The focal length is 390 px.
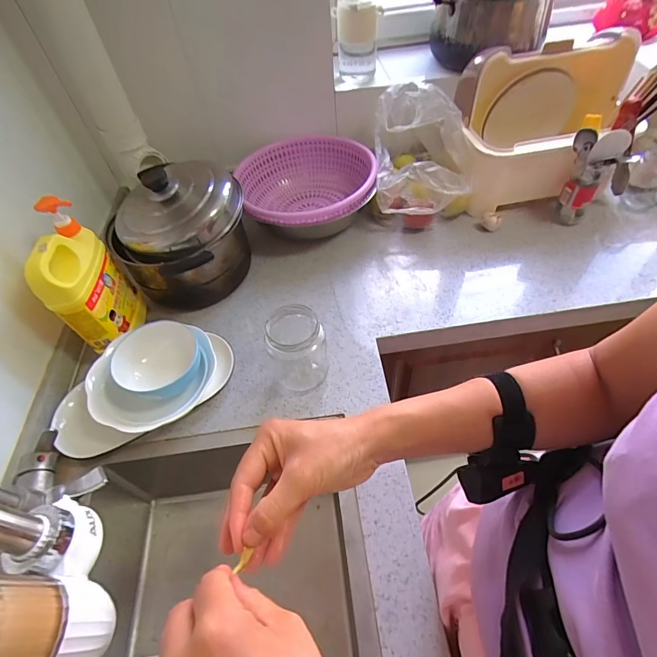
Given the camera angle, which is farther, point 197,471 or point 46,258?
point 197,471

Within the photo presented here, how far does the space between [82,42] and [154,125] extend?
37.4 centimetres

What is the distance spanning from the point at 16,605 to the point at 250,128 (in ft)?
3.485

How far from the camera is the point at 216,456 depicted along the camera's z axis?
59.8cm

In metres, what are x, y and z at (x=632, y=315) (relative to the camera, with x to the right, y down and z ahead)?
(0.563, -0.025, 0.718)

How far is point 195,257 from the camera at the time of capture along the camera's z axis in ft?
1.954

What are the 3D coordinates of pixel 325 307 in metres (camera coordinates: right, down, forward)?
(-0.005, -0.039, 0.729)

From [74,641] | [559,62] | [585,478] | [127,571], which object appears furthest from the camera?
[559,62]

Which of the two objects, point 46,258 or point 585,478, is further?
point 46,258

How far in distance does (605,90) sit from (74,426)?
1.196 meters

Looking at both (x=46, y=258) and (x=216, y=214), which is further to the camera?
(x=216, y=214)

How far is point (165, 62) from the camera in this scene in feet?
2.852

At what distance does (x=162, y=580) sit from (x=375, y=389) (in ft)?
1.523

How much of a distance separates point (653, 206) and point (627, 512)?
0.900 meters

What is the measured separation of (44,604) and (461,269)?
2.452ft

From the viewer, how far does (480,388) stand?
1.099ft

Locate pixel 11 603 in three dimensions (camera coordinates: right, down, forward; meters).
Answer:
(-0.168, 0.146, 0.205)

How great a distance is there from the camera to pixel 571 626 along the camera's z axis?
0.252 meters

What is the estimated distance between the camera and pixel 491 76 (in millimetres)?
789

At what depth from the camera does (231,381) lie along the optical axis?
0.648 metres

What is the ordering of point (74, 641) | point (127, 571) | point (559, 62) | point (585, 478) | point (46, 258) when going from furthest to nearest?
point (559, 62)
point (127, 571)
point (46, 258)
point (585, 478)
point (74, 641)

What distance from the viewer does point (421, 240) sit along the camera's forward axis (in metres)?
0.847

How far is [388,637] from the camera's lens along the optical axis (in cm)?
43.3
